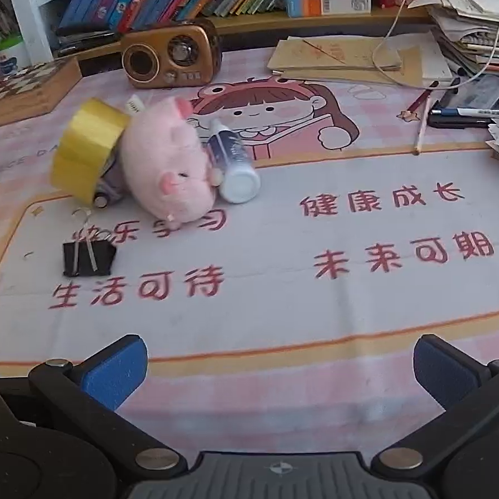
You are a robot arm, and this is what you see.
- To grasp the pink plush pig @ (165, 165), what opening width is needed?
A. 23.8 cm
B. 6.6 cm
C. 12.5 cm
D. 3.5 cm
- B
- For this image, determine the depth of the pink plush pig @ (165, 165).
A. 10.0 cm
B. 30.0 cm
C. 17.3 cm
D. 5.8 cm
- B
